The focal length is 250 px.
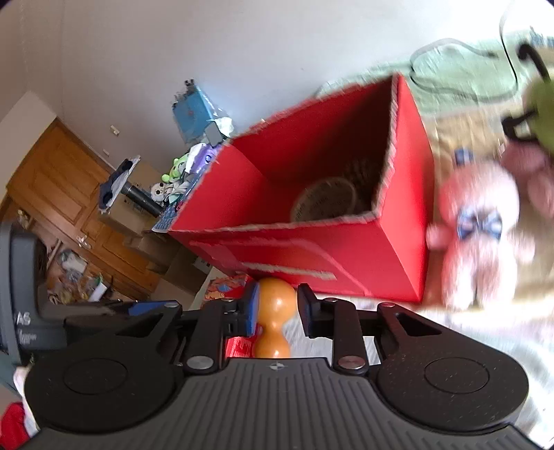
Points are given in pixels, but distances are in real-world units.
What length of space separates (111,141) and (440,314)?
210.9 centimetres

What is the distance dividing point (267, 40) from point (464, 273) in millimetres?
760

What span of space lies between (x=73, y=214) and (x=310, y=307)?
259.0 cm

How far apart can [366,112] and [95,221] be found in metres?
2.514

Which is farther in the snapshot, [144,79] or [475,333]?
[144,79]

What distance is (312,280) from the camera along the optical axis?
0.242m

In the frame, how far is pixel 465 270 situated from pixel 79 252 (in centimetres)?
261.5

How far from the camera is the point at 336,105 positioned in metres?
0.277

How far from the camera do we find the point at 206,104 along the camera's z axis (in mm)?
872

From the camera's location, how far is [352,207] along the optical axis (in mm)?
260

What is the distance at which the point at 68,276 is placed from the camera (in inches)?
69.53

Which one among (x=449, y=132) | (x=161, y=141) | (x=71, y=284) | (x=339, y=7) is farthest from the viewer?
(x=71, y=284)

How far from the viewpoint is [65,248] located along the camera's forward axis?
181.2 centimetres

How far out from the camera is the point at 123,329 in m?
0.066

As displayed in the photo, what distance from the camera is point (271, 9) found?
523 millimetres

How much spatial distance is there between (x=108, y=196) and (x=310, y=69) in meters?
1.069

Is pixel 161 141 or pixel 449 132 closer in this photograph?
pixel 449 132

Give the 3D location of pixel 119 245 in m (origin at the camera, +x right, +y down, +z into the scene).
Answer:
(-1.505, 0.198, 2.126)

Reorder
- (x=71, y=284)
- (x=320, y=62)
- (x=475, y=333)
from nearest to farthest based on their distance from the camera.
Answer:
(x=475, y=333) → (x=320, y=62) → (x=71, y=284)

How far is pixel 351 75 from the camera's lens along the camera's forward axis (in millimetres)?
605

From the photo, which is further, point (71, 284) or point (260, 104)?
point (71, 284)

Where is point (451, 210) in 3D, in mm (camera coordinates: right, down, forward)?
(135, -10, 170)

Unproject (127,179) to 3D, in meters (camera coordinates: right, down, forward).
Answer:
(-0.745, -0.224, 1.117)
